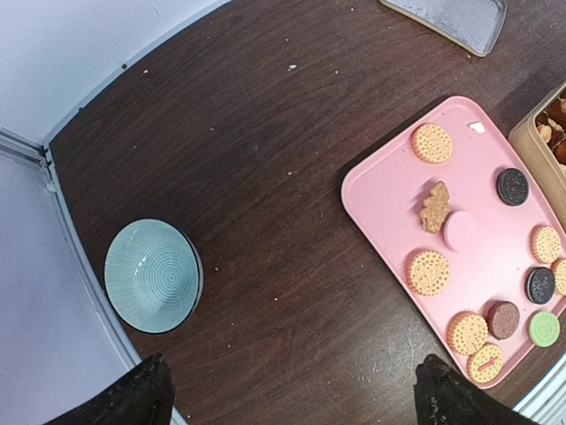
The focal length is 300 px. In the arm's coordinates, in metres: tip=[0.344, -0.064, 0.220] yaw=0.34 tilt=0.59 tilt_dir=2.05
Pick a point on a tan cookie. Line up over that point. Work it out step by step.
Tan cookie: pixel (431, 139)
Going straight down, the gripper lands at: (313, 305)
Offset right in the picture ~ 0.135 m
Offset up in the picture ~ 0.176 m
Picture right, in the arm's axes = (cos(yaw), sin(yaw)) = (cos(0.34), sin(0.34)) = (0.943, 0.333)
Picture up, in the arm's axes = (-sin(yaw), cos(yaw)) = (-0.333, 0.943)
Move = offset right * picture right + offset up * picture up = 0.135 * (0.943, 0.333) + 0.176 * (-0.333, 0.943) = (0.069, 0.211) m
New position = tip + move = (0.344, -0.064) + (0.069, 0.211) = (0.413, 0.147) m
Length of the move = sqrt(0.069**2 + 0.211**2) = 0.222 m
Lined up before the move (within 0.02 m)? 0.222 >= 0.02, so no
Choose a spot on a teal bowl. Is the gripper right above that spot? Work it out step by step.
Teal bowl: pixel (154, 279)
Going straight down, the gripper lands at: (313, 305)
Offset right in the picture ~ -0.167 m
Offset up in the picture ~ 0.022 m
Picture right, in the arm's axes = (cos(yaw), sin(yaw)) = (cos(0.34), sin(0.34)) = (0.943, 0.333)
Picture up, in the arm's axes = (-sin(yaw), cos(yaw)) = (-0.333, 0.943)
Move = offset right * picture right + offset up * picture up = -0.167 * (0.943, 0.333) + 0.022 * (-0.333, 0.943) = (-0.165, -0.035) m
New position = tip + move = (0.344, -0.064) + (-0.165, -0.035) = (0.179, -0.099) m
Length of the move = sqrt((-0.165)**2 + (-0.035)**2) = 0.169 m
Lined up (within 0.02 m)? 0.169 >= 0.02, so no
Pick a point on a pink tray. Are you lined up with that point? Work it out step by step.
Pink tray: pixel (386, 189)
Going straight down, the gripper lands at: (313, 305)
Offset right in the picture ~ 0.079 m
Offset up in the picture ~ 0.119 m
Picture right, in the arm's axes = (cos(yaw), sin(yaw)) = (cos(0.34), sin(0.34)) = (0.943, 0.333)
Picture up, in the arm's axes = (-sin(yaw), cos(yaw)) = (-0.333, 0.943)
Move = offset right * picture right + offset up * picture up = 0.079 * (0.943, 0.333) + 0.119 * (-0.333, 0.943) = (0.035, 0.139) m
New position = tip + move = (0.344, -0.064) + (0.035, 0.139) = (0.379, 0.075) m
Length of the move = sqrt(0.035**2 + 0.139**2) = 0.143 m
Lined up (within 0.02 m)? 0.143 >= 0.02, so no
